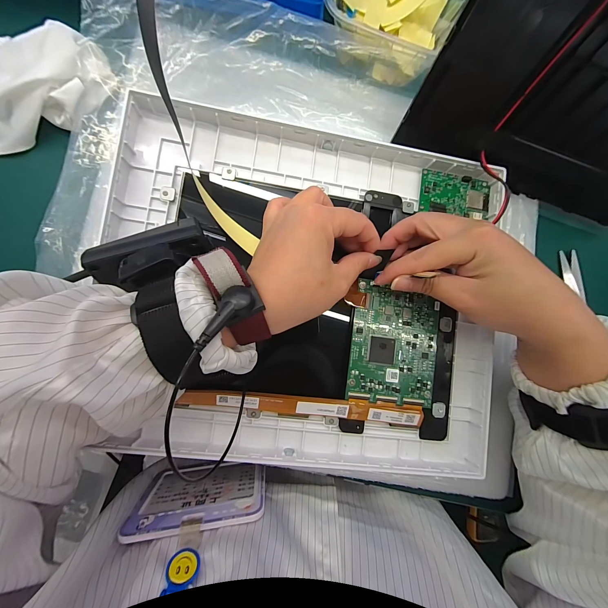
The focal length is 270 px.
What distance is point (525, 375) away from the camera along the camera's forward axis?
7.60 inches

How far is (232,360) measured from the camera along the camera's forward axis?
0.143 metres

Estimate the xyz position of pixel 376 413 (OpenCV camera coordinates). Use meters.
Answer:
(0.056, 0.086, 0.212)

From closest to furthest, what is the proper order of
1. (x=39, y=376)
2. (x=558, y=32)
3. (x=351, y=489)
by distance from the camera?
(x=39, y=376), (x=558, y=32), (x=351, y=489)

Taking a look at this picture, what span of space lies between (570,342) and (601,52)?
0.178 m

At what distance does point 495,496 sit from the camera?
0.234 metres

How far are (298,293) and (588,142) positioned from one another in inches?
10.02

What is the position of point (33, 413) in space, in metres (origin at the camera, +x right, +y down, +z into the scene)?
(-0.121, 0.049, 0.121)

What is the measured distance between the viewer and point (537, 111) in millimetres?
196

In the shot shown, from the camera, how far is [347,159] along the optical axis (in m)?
0.231

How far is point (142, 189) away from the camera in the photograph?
0.220 metres

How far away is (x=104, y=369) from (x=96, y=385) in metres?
0.010

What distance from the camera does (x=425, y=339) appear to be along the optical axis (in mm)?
218

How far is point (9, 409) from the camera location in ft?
0.372

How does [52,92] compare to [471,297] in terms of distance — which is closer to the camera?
[471,297]

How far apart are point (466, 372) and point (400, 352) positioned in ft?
0.230

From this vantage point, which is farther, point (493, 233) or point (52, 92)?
point (52, 92)

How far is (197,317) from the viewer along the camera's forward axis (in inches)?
5.29

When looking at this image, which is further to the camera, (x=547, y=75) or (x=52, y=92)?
(x=52, y=92)

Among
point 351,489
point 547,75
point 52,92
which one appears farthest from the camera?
point 351,489

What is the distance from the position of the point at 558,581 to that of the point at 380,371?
0.587ft

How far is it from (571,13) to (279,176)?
0.191 meters

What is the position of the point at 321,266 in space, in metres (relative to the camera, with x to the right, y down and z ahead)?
(0.010, -0.022, 0.160)
